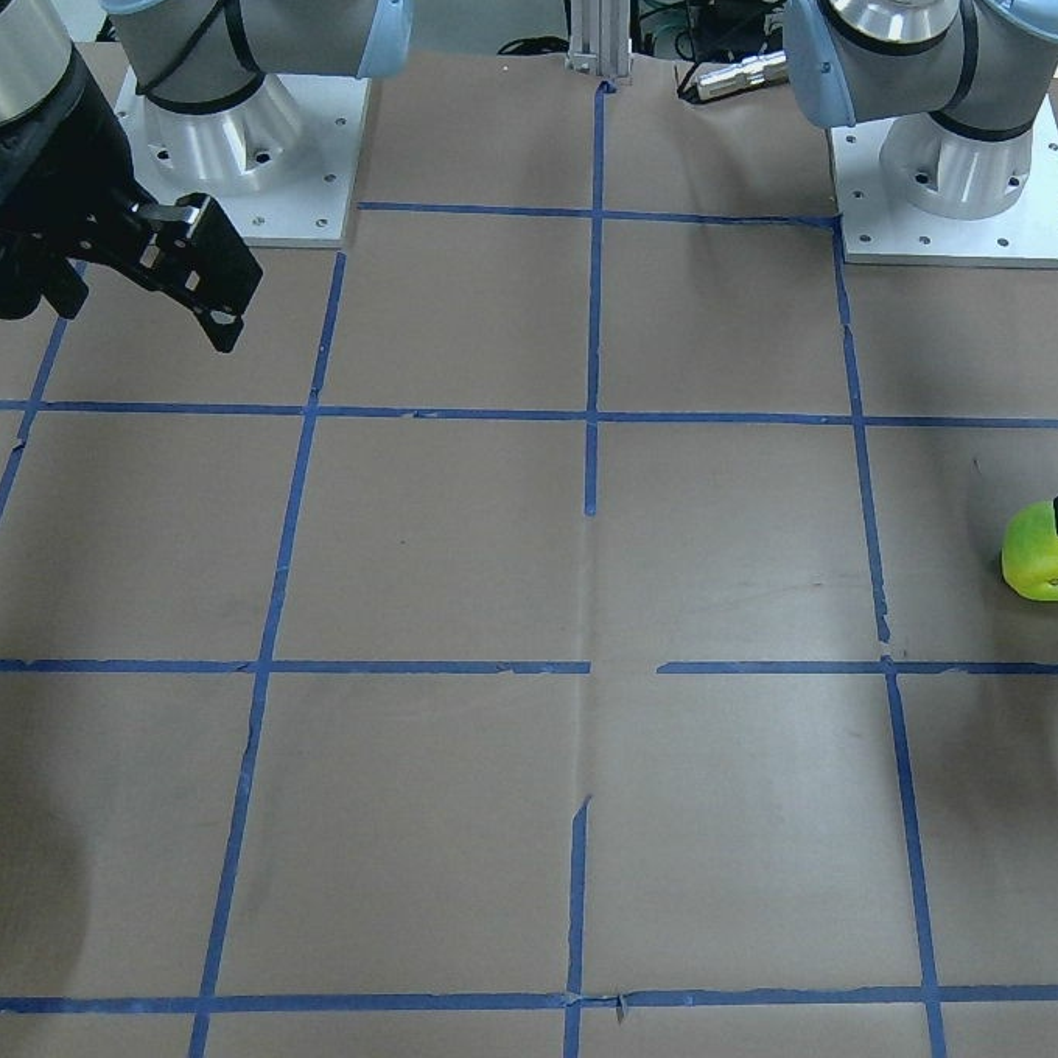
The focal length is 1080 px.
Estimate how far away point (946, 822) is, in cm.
80.3
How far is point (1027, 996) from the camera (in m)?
0.75
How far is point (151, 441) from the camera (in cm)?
93.8
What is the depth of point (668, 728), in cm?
82.9
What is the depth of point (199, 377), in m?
0.97
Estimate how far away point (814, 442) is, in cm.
96.2
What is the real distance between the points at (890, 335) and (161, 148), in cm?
72.5
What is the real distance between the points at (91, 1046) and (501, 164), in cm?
84.3
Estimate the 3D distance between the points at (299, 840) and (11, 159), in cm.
50.6
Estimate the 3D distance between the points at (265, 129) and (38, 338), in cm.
28.5
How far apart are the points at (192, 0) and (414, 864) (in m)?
0.72
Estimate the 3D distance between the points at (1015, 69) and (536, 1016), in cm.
86.1
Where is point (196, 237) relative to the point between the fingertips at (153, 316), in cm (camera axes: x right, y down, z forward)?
6.6, -2.0, -9.6
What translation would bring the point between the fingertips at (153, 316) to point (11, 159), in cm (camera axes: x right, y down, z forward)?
1.7, -3.7, -15.5
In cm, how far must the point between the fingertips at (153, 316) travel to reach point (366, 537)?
33.4
